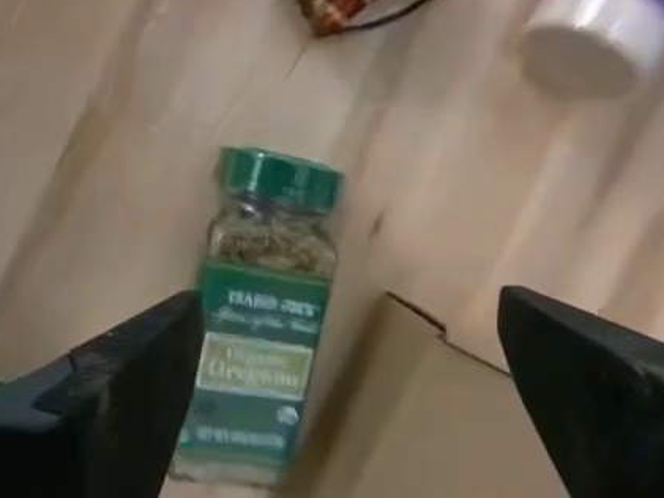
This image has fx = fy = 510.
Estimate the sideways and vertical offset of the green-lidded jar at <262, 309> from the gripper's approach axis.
2.1 centimetres left and 2.7 centimetres down

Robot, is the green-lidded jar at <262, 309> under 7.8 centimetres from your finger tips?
yes

